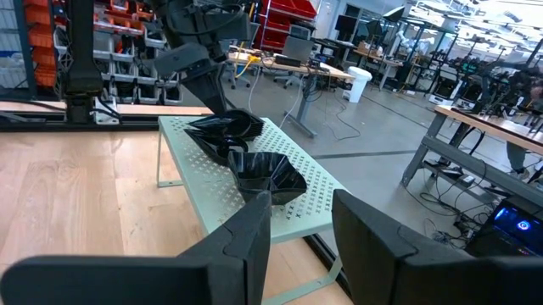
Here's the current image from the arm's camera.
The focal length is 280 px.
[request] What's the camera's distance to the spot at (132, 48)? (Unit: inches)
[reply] roughly 79.0 in
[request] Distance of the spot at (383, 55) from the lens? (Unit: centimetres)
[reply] roughly 523.3 cm
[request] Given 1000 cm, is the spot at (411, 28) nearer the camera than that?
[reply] yep
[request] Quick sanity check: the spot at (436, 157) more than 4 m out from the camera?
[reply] nope
